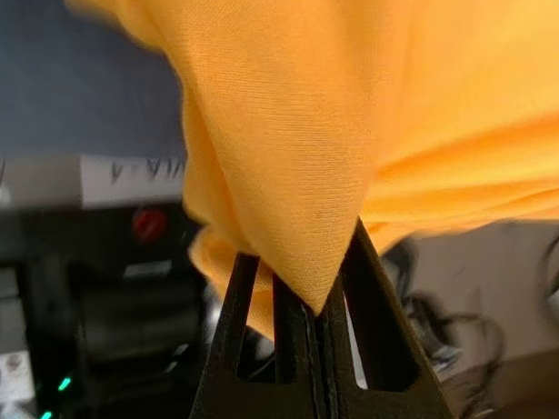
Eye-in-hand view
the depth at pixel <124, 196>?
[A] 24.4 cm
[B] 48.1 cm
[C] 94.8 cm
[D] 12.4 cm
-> [B]
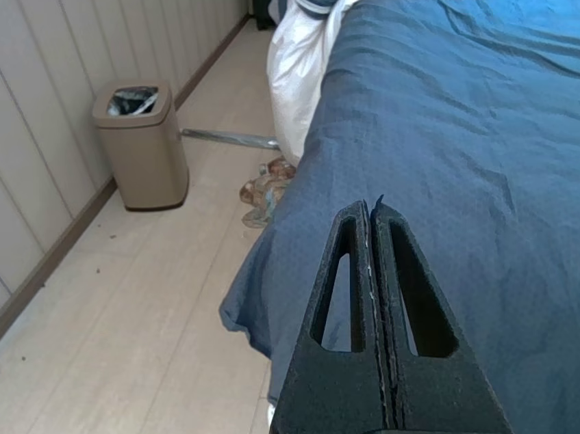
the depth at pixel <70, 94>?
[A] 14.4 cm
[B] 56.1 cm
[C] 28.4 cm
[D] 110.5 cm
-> [D]
